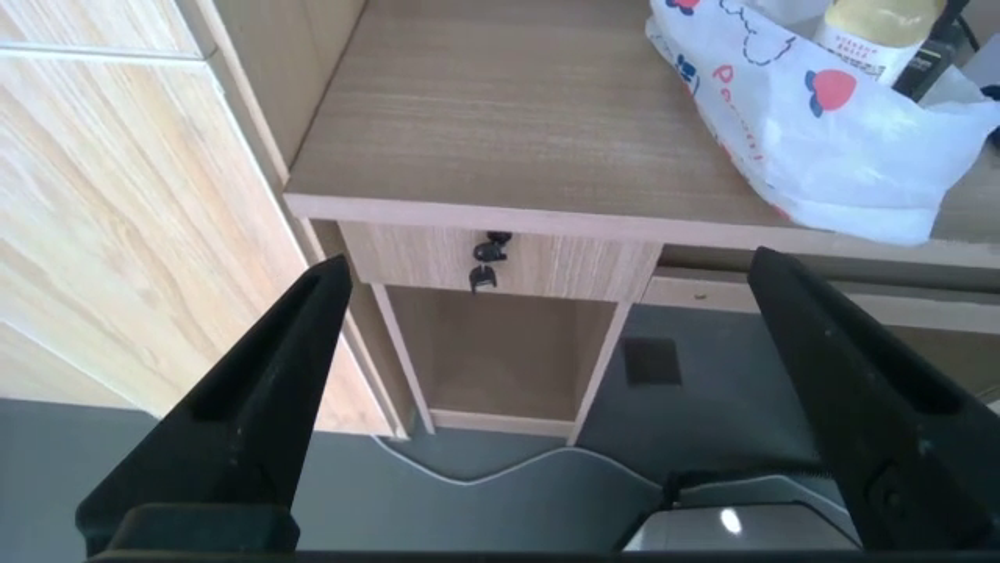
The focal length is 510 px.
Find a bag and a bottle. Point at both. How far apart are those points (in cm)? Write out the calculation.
Bag: at (849, 155), depth ≈ 32.9 cm
Bottle: at (872, 32), depth ≈ 32.1 cm
Offset in the image plane ≈ 7.8 cm
Depth offset = 32.9 − 32.1 = 0.8 cm
Total distance = √(offset in the image plane² + depth offset²) = √(7.8² + 0.8²) = 7.8 cm
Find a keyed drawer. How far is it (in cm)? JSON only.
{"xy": [411, 257], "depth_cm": 48.3}
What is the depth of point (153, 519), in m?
0.06
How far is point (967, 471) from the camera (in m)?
0.07
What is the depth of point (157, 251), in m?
0.48
